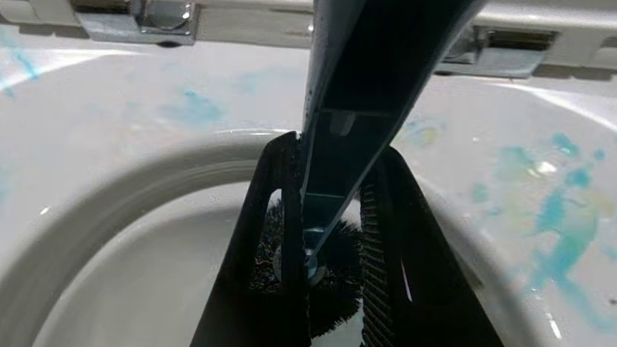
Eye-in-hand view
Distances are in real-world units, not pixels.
The distance from pixel (53, 201) to pixel (54, 290) is 80 millimeters.
Looking at pixel (53, 201) and pixel (54, 290), the one further back is pixel (54, 290).
As far as I can tell, pixel (455, 296) is 88 millimeters from the camera.
The distance separating pixel (481, 98) and pixel (443, 102) is roughly 19 millimeters.
The z-distance from the camera to pixel (481, 98) is 246 millimeters.
Pixel (542, 185) lies at roughly 231 millimeters from the camera.
The camera is separated from pixel (443, 102) by 246 millimeters.
